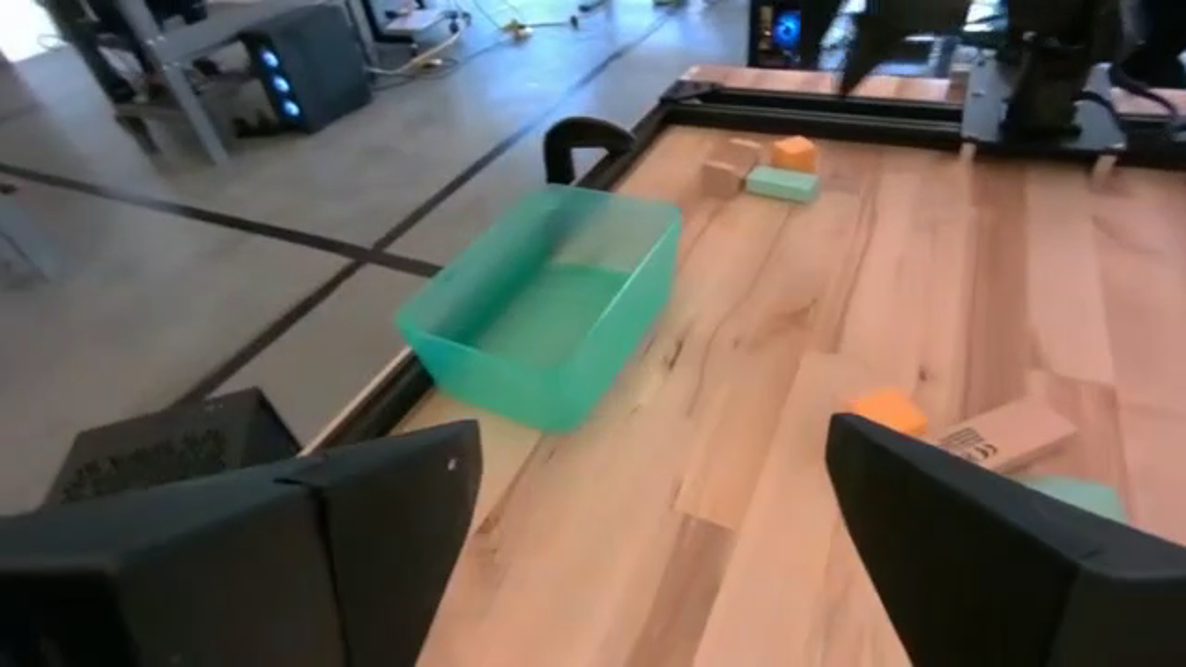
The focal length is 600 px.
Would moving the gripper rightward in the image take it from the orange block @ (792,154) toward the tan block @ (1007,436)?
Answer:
yes
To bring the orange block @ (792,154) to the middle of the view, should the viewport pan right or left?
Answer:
right
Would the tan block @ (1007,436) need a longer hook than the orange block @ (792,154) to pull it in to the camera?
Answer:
no
